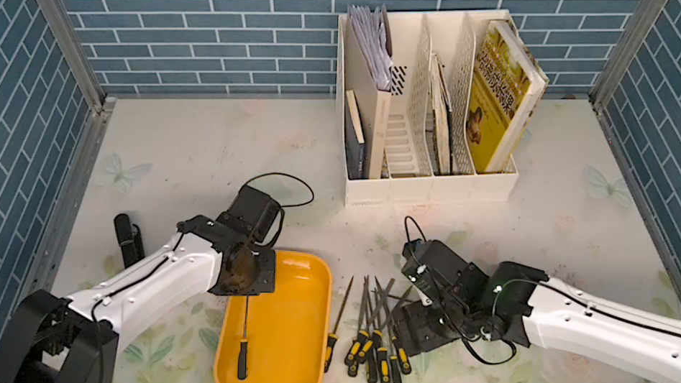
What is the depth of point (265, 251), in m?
0.816
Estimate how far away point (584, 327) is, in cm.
52.0
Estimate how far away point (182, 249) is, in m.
0.590
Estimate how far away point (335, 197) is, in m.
1.058
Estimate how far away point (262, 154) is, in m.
1.129
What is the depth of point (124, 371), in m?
0.846
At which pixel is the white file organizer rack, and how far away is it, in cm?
(424, 116), 103.2 cm
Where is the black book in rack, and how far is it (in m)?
(357, 153), 0.933 m
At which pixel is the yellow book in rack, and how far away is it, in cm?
(508, 85), 94.1 cm
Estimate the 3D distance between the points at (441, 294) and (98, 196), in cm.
73.3
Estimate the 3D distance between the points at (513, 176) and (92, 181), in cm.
83.6
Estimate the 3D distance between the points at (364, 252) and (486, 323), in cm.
41.5
